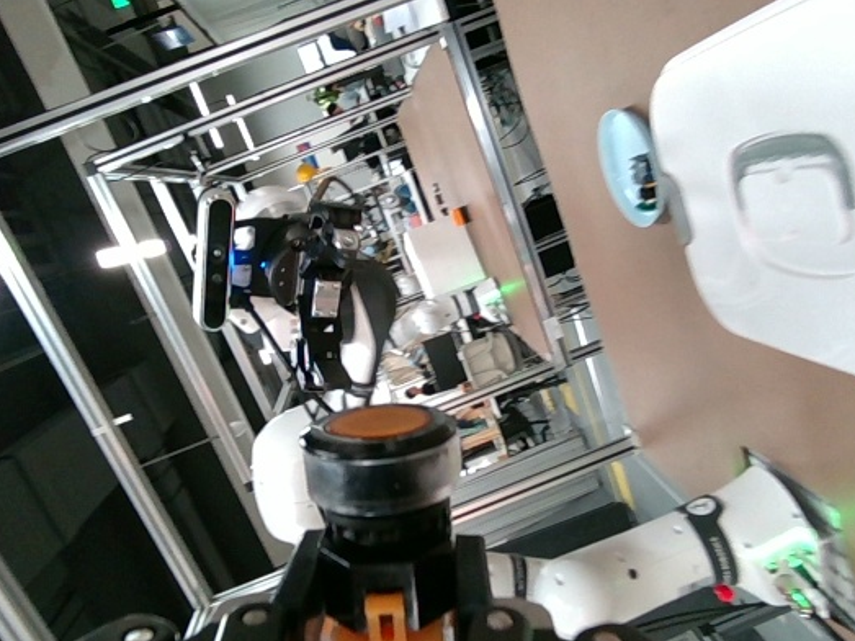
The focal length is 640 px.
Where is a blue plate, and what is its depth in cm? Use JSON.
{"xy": [631, 165], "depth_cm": 96.3}
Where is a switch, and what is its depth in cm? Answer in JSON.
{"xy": [386, 457], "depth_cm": 13.3}
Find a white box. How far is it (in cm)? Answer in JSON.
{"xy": [828, 192], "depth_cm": 37.2}
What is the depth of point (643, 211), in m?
0.976
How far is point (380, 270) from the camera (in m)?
0.504
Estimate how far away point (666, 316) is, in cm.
110.8
